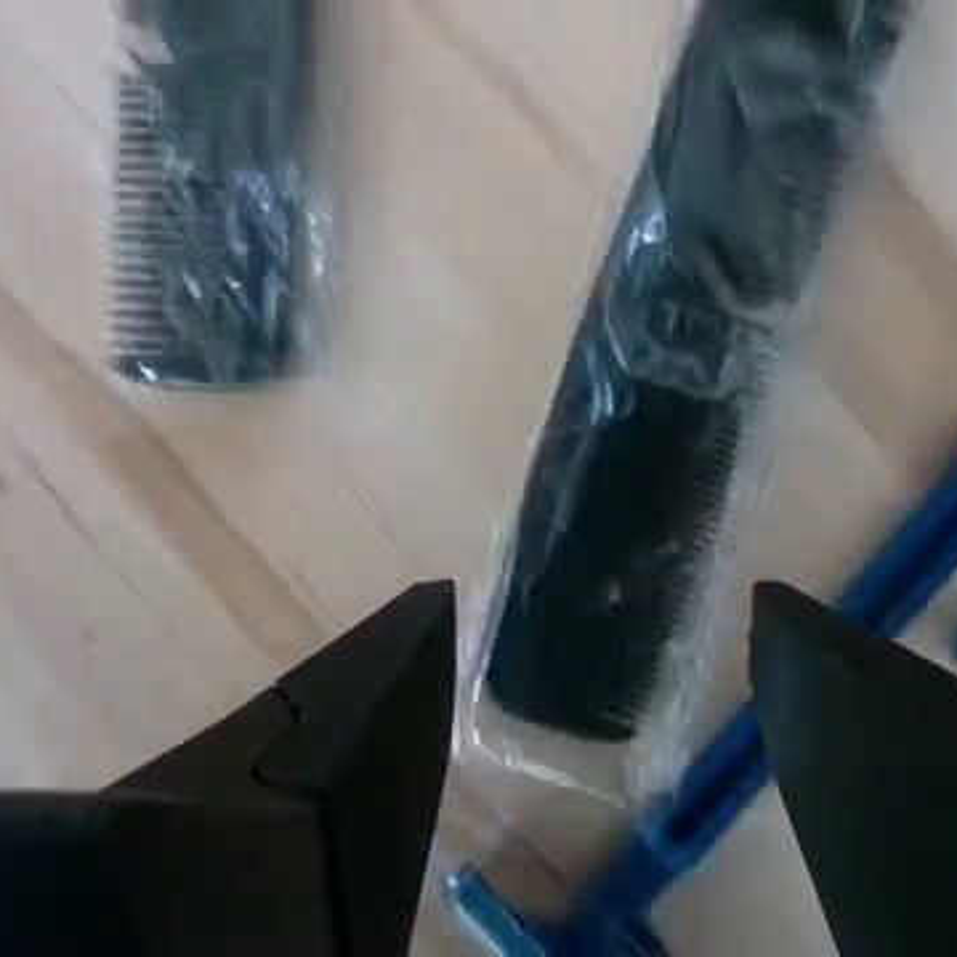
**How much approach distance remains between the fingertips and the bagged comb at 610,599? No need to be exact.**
24 mm

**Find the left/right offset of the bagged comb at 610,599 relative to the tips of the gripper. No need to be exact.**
2 mm right

